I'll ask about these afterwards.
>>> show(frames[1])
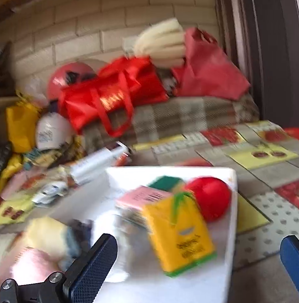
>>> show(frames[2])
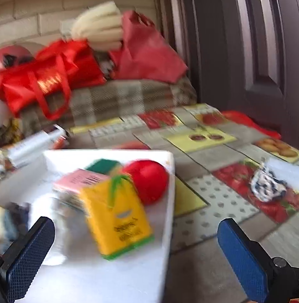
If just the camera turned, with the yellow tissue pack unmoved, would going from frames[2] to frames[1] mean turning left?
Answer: Yes
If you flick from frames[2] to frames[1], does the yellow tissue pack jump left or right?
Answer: Right
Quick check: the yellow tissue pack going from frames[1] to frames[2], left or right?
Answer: Left
